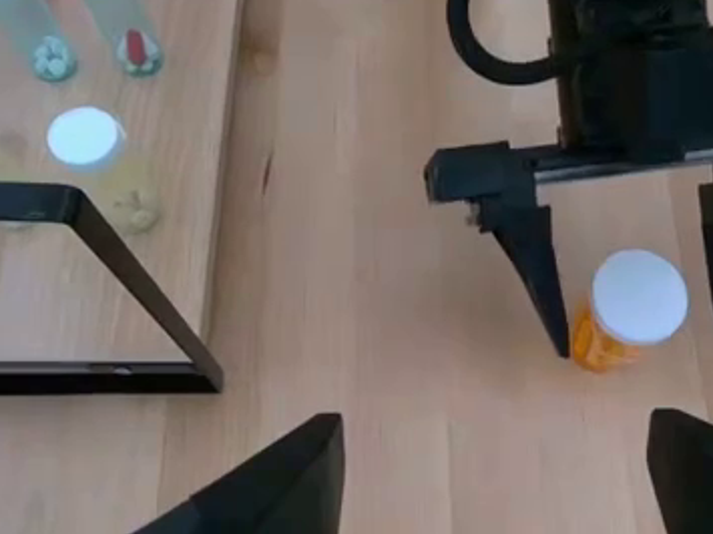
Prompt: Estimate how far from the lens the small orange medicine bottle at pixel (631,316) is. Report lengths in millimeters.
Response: 295 millimeters

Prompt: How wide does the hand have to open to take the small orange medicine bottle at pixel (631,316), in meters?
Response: 0.041 meters

